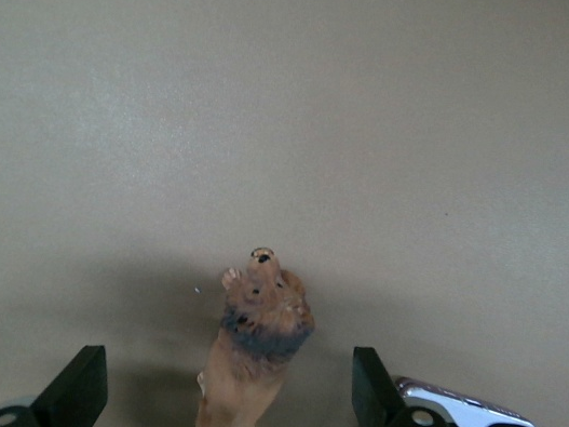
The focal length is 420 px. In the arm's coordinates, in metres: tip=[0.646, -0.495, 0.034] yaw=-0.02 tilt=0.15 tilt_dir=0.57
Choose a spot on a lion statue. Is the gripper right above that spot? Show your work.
Lion statue: at (252, 351)
Spot straight below the gripper: (230, 351)
Offset right in the picture ≈ 0.008 m
Offset up in the picture ≈ 0.001 m
Picture right, in the arm's axes = (cos(yaw), sin(yaw)) = (cos(-0.02), sin(-0.02)) = (1.000, -0.020)
Picture up, in the arm's axes = (-sin(yaw), cos(yaw)) = (0.020, 1.000)
Move = offset right * picture right + offset up * picture up = 0.008 * (1.000, -0.020) + 0.001 * (0.020, 1.000) = (0.008, 0.001) m
Goal = tip + move = (0.646, -0.495) + (0.008, 0.001) = (0.654, -0.494) m
Distance to move = sqrt(0.008^2 + 0.001^2) = 0.008 m
Lined up (within 0.02 m)? 0.008 < 0.02, so yes
